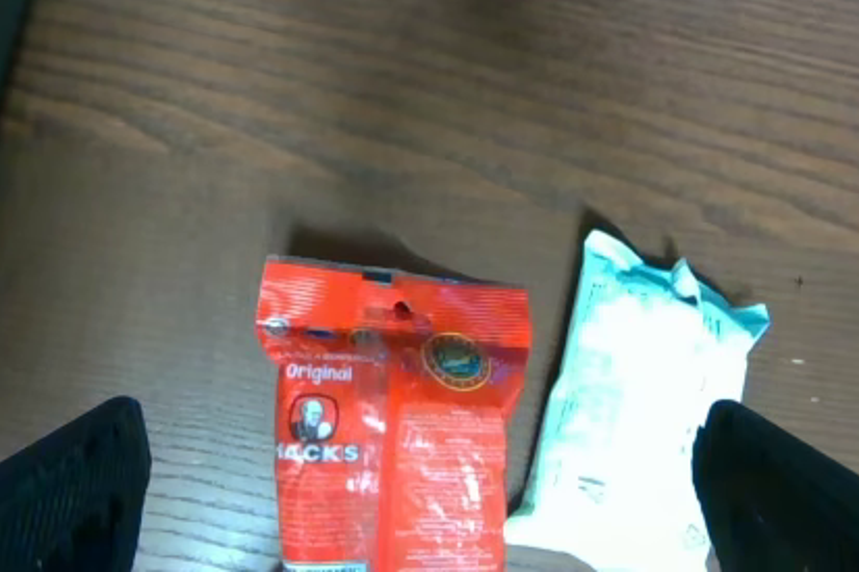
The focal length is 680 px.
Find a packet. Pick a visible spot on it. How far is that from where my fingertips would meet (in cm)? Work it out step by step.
Where the fingertips would meet: pixel (409, 437), depth ~ 9.5 cm
Packet: pixel (396, 346), depth ~ 26.1 cm
Forward = object depth - fingertip depth = 26.1 - 9.5 = 16.6 cm
Right of the fingertips ~ -0.7 cm
Down from the fingertips ~ 2.3 cm
Straight-line distance = sqrt(forward**2 + right**2 + down**2) = sqrt(16.6**2 + (-0.7)**2 + 2.3**2) = 16.8 cm
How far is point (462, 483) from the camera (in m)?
0.25
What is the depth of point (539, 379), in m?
0.29
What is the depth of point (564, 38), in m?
0.32
